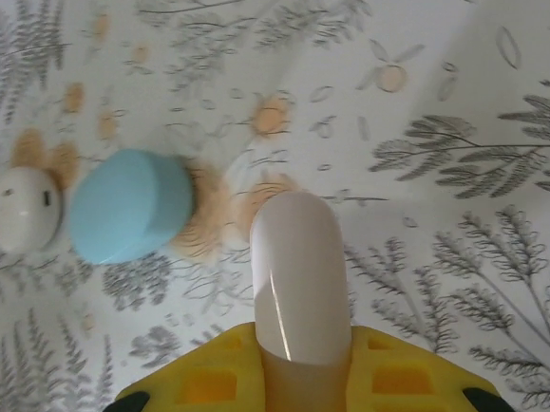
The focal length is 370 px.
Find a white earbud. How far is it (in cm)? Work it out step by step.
Pixel: (27, 197)
Endpoints: (27, 167), (27, 252)
Apparent size = 252 - 167 = 85 px
Physical size ≈ 4.7 cm
Distance = focal length * physical size / apparent size = 370 * 4.7 / 85 = 20.5 cm
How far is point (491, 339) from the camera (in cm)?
10.5
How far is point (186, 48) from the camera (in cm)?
17.1
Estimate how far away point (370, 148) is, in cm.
12.6
